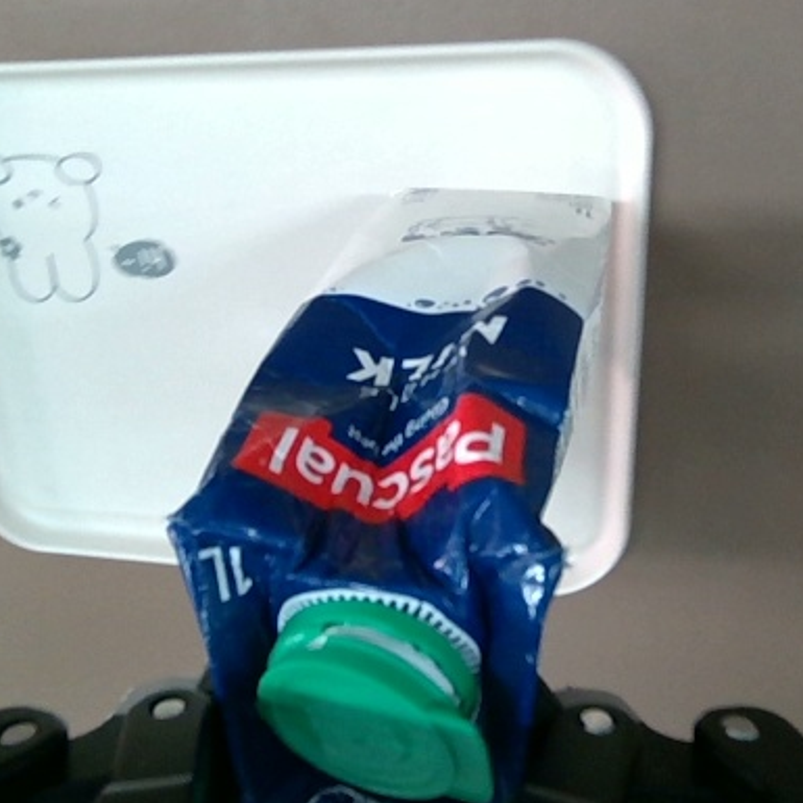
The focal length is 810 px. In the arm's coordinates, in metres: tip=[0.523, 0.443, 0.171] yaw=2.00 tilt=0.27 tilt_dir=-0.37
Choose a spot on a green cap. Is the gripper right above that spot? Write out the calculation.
Green cap: at (376, 699)
Where the gripper would land: (379, 649)
Offset right in the picture ≈ 0.014 m
Offset up in the picture ≈ 0.032 m (measured parallel to the ground, though from here the point appears below the landing spot)
Picture right, in the arm's axes = (cos(yaw), sin(yaw)) = (cos(2.00), sin(2.00)) = (-0.416, 0.909)
Picture up, in the arm's axes = (-sin(yaw), cos(yaw)) = (-0.909, -0.416)
Move = offset right × picture right + offset up × picture up = 0.014 × (-0.416, 0.909) + 0.032 × (-0.909, -0.416) = (-0.035, -0.001) m
Goal = tip + move = (0.523, 0.443) + (-0.035, -0.001) = (0.488, 0.442) m
Length of the move = √((-0.035)² + (-0.001)²) = 0.035 m
Lined up (within 0.02 m)? 0.035 ≥ 0.02, so no
